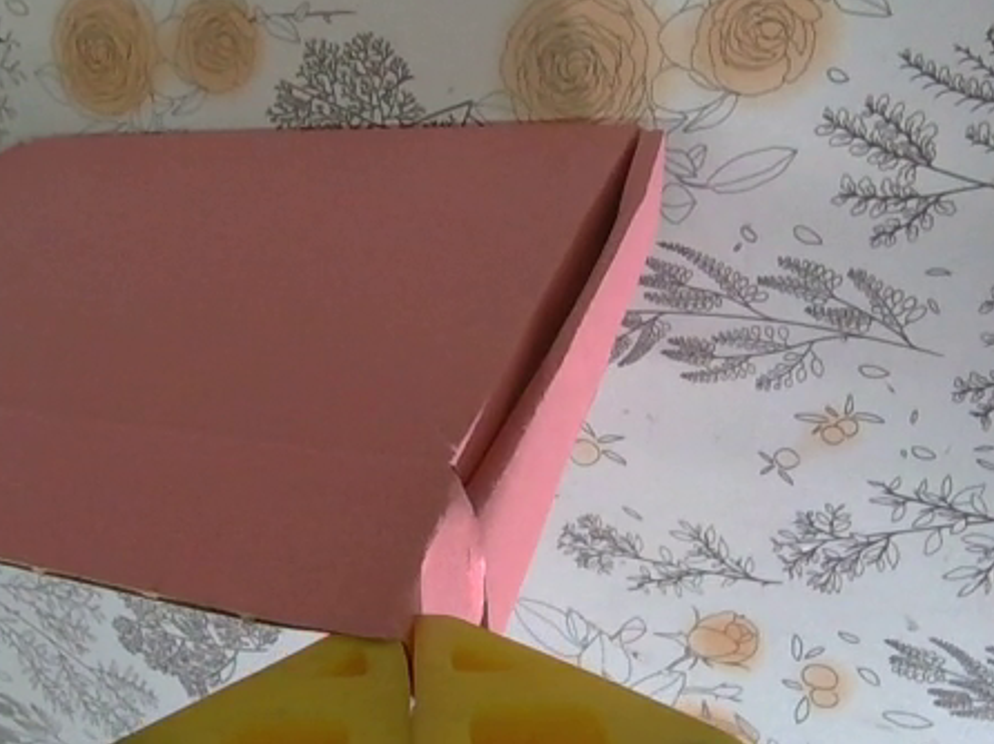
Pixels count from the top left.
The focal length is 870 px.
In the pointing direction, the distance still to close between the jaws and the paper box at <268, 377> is 5 centimetres.
